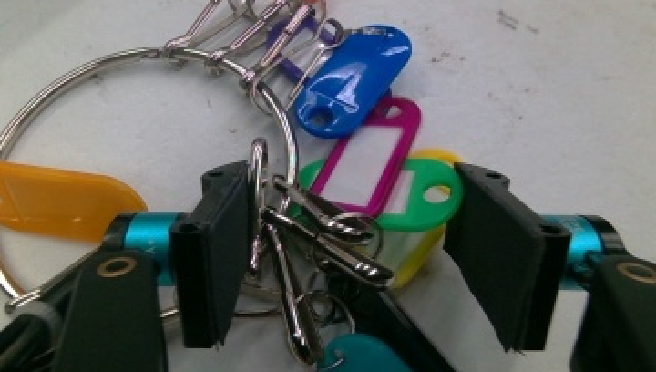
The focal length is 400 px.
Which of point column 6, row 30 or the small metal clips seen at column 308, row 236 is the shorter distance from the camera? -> small metal clips seen at column 308, row 236
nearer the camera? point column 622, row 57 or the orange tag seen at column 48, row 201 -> orange tag seen at column 48, row 201
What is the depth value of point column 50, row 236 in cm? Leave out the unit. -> 10.5
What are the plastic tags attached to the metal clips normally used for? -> Labelling keys
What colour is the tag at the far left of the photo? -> Orange
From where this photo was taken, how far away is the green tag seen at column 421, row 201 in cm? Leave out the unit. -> 8.9
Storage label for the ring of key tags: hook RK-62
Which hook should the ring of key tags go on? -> The ring of key tags should go on hook RK-62.
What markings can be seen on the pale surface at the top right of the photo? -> There are small dark smudges and specks on it.
